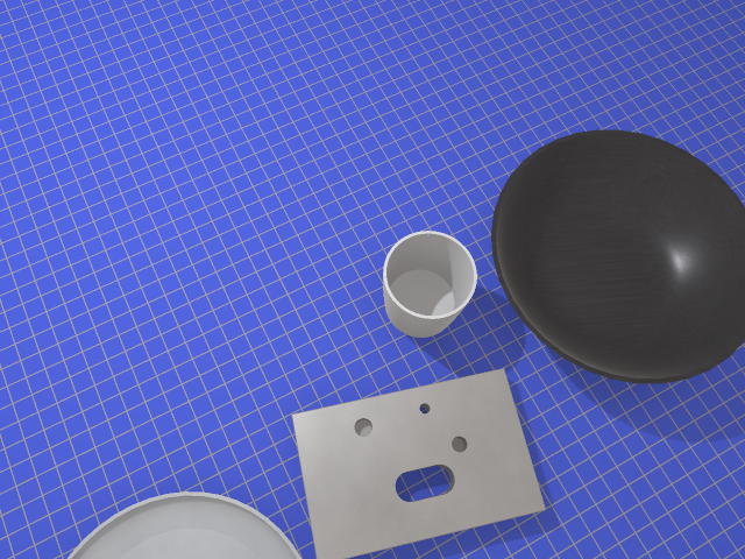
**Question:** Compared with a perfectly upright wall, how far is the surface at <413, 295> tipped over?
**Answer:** 90 degrees.

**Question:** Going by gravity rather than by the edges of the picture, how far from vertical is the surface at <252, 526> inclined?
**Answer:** 65 degrees.

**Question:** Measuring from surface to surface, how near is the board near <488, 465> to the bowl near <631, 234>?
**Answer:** 2.9 centimetres.

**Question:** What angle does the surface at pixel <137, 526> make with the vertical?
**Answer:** 69 degrees.

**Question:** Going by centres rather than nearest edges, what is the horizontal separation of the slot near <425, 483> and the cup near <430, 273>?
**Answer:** 11.4 centimetres.

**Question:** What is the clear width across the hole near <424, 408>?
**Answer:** 0.6 centimetres.

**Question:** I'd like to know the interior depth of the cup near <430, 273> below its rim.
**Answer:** 5.2 centimetres.

